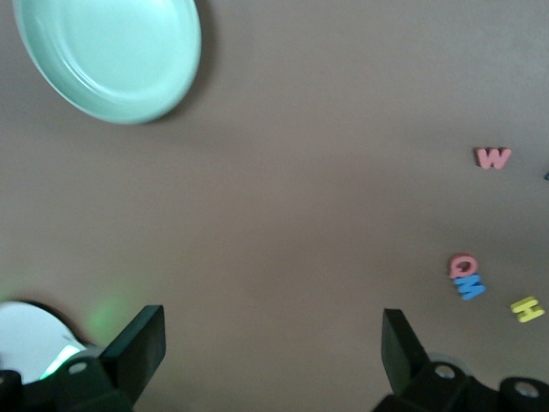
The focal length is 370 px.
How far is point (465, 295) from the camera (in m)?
0.501
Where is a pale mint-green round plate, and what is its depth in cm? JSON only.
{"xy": [109, 21], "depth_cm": 40.4}
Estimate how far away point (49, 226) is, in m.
0.521
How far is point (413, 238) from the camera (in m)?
0.481
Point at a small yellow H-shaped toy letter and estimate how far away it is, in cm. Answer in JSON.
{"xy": [526, 309], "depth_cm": 50.0}
